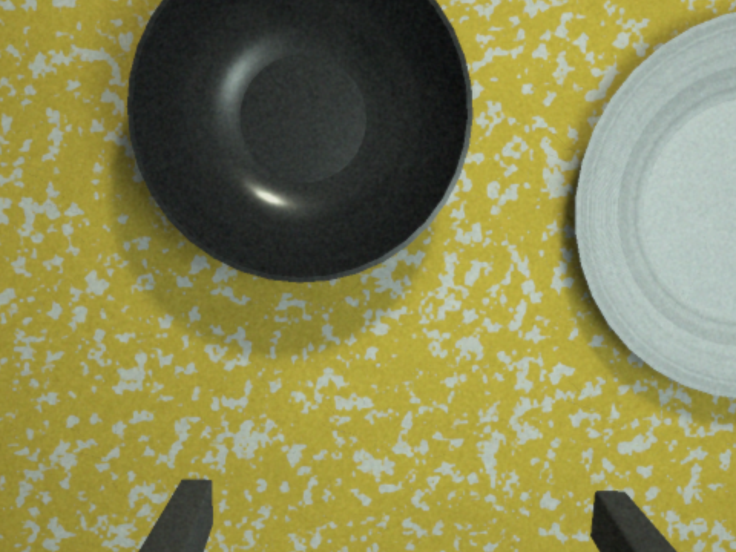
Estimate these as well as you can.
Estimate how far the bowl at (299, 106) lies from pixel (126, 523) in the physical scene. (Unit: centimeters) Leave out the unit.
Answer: 28.8
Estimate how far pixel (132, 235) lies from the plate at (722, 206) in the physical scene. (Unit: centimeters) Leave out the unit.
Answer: 37.1
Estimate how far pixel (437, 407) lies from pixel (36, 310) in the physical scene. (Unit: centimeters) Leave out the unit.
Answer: 26.0
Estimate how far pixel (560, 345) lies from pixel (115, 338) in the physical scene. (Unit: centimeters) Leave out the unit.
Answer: 28.3
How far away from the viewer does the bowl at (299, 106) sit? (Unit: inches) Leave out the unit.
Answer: 17.6
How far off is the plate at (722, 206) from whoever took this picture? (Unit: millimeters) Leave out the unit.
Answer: 474
